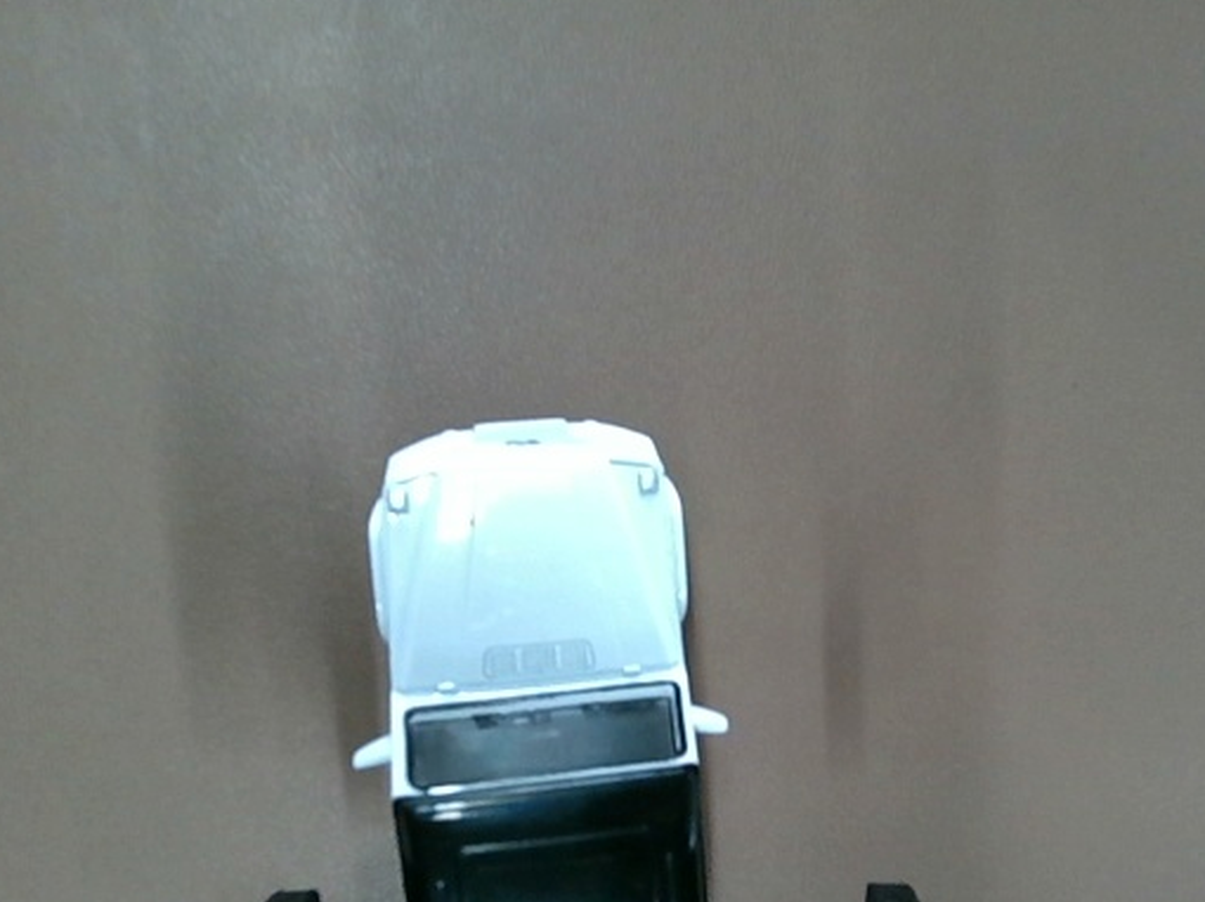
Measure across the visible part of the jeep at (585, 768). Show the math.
Real size ~ 4.4 cm
Edges: (391, 768), (698, 768)
Apparent size = 698 - 391 = 307 px
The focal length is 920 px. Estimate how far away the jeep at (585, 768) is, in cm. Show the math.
Depth = focal length * real size / apparent size = 920 * 4.4 / 307 = 13.2 cm
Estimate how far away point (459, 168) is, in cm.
16.5
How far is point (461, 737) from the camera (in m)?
0.133
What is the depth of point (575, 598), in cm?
14.3
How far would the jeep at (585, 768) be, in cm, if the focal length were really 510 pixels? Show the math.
Depth = focal length * real size / apparent size = 510 * 4.4 / 307 = 7.3 cm
